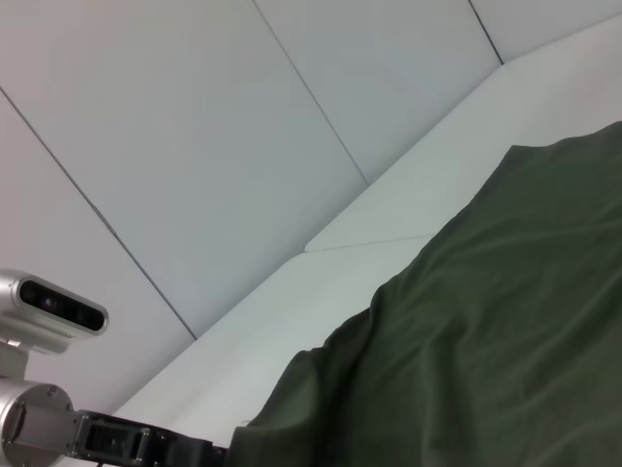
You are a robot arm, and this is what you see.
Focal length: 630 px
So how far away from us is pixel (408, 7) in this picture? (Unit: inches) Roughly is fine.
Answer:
About 44 in.
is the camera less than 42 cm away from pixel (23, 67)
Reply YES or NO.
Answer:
NO
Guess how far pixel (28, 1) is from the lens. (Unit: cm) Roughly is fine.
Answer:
The camera is 82 cm from pixel (28, 1).
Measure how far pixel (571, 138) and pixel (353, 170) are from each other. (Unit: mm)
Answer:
About 435 mm, straight-line.
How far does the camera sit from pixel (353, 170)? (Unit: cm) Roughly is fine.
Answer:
About 106 cm from the camera.
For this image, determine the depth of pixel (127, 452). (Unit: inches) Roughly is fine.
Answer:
Close to 16 in.
